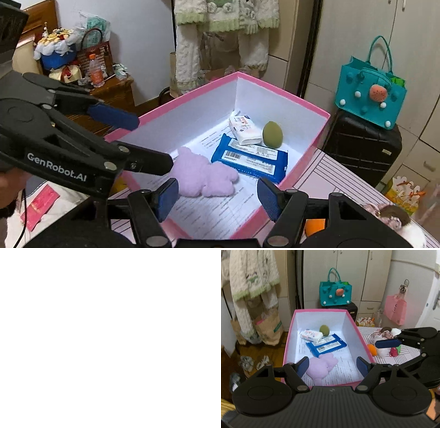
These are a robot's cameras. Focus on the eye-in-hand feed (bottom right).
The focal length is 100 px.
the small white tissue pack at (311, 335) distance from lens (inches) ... 15
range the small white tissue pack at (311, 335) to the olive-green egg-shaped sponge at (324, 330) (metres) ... 0.06
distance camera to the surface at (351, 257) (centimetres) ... 81
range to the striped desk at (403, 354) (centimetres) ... 38
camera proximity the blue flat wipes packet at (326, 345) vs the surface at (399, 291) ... blue flat wipes packet at (326, 345)
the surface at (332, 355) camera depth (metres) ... 0.32
